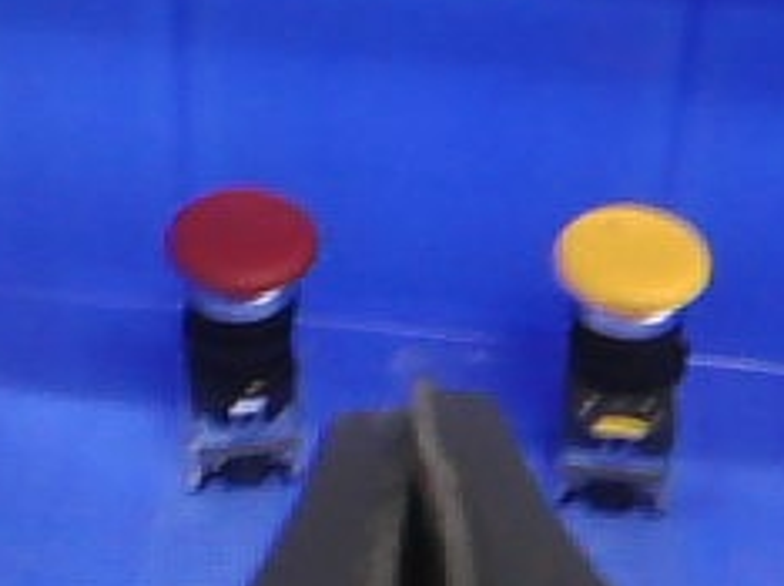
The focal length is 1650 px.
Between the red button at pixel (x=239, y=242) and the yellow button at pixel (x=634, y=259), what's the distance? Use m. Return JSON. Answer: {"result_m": 0.099}
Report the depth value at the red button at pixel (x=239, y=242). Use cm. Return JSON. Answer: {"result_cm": 41.5}
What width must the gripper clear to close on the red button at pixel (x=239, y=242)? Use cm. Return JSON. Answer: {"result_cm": 3.7}
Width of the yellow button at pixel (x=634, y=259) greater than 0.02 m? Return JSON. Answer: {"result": true}
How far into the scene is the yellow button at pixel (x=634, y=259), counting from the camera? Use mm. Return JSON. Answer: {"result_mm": 411}
